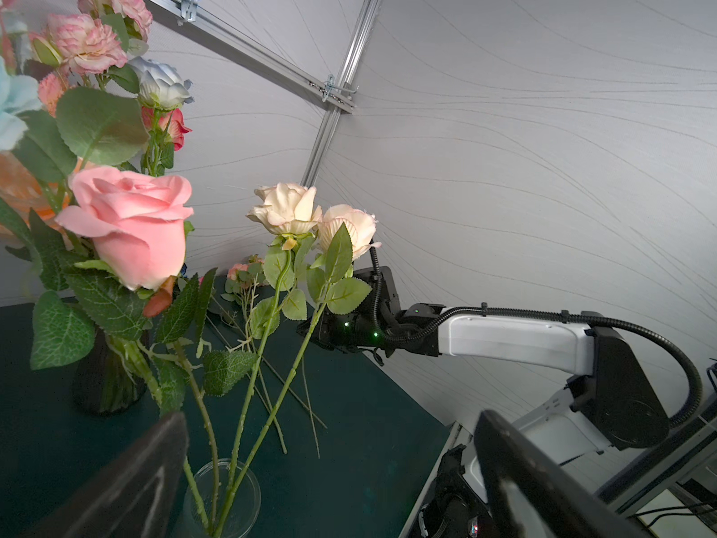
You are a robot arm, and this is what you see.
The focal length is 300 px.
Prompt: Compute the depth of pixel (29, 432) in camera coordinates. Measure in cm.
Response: Close to 38.1 cm.

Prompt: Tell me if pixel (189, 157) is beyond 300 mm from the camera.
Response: Yes.

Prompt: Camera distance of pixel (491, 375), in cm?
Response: Its depth is about 76.8 cm.

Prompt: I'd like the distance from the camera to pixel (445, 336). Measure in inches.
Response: Roughly 17.8 in.

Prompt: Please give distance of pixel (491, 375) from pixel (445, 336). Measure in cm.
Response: 39.9 cm

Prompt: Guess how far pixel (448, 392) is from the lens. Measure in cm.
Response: It's roughly 82.7 cm from the lens.

